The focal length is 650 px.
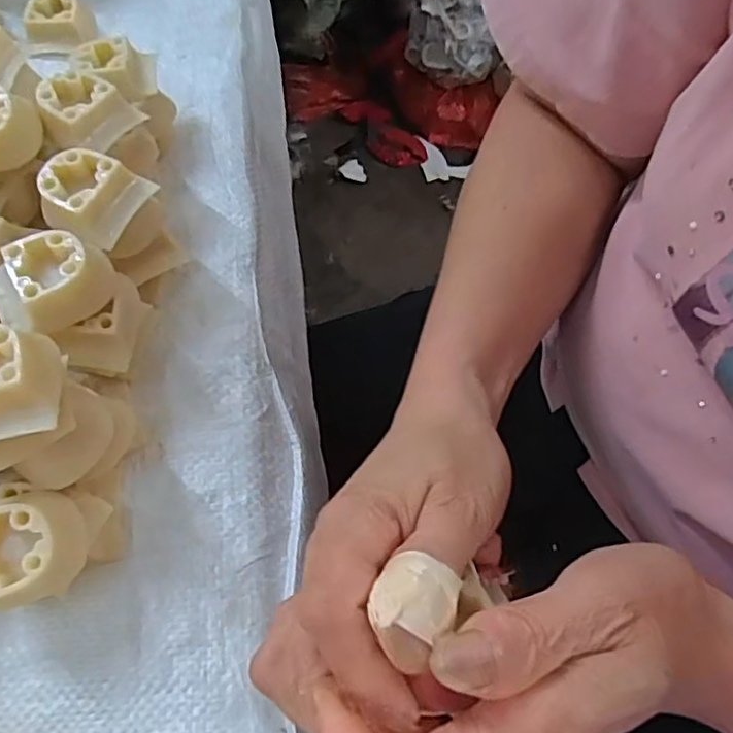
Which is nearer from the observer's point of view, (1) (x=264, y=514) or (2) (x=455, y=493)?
(2) (x=455, y=493)

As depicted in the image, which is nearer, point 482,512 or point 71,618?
point 482,512

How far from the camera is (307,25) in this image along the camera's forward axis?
113.3 centimetres

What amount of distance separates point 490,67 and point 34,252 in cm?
117.4

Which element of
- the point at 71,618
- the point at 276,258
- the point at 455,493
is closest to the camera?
the point at 455,493

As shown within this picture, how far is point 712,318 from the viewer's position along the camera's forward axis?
23.1 centimetres

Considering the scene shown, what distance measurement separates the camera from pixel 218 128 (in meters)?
0.37

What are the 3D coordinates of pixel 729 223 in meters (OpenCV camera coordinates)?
(0.122, -0.048, 0.219)

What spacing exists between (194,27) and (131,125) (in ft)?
0.47

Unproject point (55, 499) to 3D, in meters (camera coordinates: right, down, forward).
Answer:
(-0.117, 0.050, 0.244)

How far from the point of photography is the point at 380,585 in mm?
173

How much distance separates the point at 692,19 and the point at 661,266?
8.7cm

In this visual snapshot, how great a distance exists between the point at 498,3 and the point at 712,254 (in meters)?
0.15

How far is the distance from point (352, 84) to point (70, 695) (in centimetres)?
131.1

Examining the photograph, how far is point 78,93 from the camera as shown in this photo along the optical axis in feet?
1.01

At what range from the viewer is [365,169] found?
1.28 m

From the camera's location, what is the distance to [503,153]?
309 mm

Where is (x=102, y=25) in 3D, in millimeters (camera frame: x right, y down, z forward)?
(-165, -214, 408)

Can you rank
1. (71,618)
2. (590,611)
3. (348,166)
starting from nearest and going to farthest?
1. (590,611)
2. (71,618)
3. (348,166)

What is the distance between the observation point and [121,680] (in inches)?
9.70

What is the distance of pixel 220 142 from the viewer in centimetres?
36.7

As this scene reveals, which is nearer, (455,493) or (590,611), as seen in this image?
(590,611)

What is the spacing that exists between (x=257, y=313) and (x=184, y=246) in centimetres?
5.2
